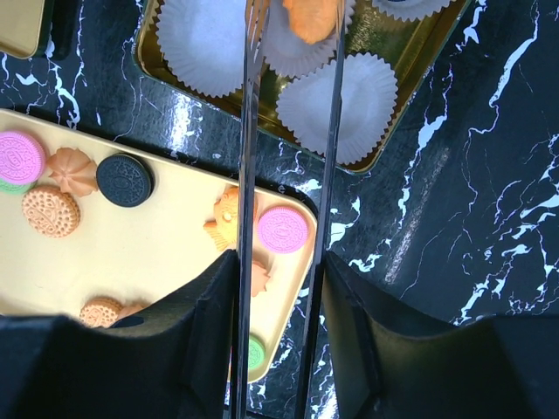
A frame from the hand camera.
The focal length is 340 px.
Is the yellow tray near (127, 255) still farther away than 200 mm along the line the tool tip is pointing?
No
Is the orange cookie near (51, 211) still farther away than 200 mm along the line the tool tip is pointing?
No
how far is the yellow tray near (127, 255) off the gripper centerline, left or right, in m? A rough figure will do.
0.15 m left
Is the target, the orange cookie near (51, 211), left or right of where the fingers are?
Left
